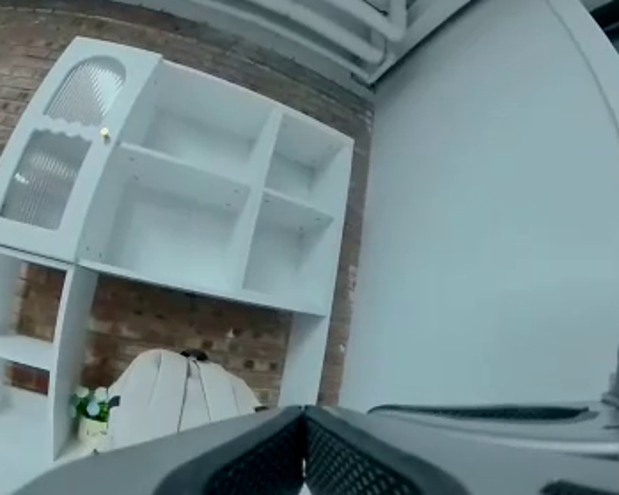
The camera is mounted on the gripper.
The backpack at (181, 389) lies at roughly 50.5 cm from the camera.
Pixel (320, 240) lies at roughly 92.1 cm from the camera.
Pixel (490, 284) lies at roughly 67.0 cm from the camera.
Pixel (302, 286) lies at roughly 94.1 cm from the camera.
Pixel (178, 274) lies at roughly 82.8 cm from the camera.
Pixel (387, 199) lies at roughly 119.9 cm from the camera.
